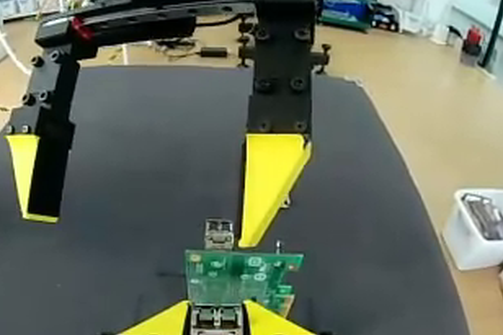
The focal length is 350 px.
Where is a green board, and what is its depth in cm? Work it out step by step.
Location: (221, 276)
Edge pixels: (187, 279), (287, 284)
Apparent span = sqrt((287 - 187)**2 + (284 - 279)**2) = 100 px
Actual span ~ 6.1 cm
Distance from the camera = focal length * actual span / apparent span = 350 * 6.1 / 100 = 21.4 cm
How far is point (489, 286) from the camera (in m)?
1.11
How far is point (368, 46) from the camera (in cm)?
298.9
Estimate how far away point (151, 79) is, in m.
0.65
